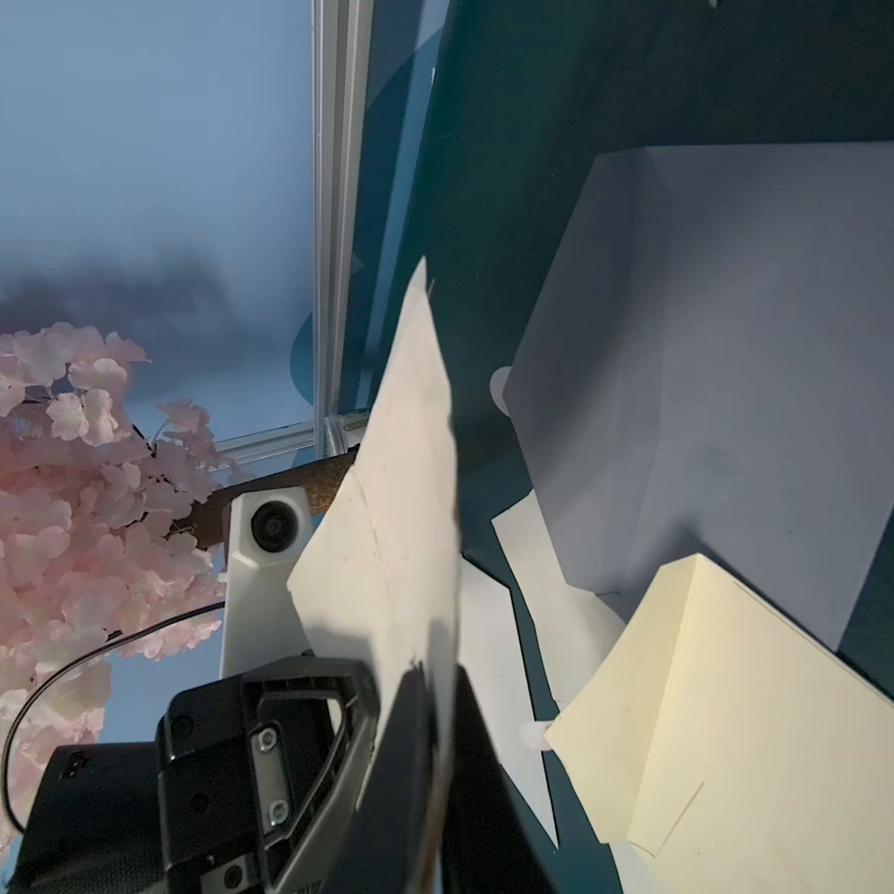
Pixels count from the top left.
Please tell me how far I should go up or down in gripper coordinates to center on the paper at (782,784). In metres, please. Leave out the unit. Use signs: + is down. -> 0.12
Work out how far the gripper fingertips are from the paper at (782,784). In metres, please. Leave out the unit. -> 0.19
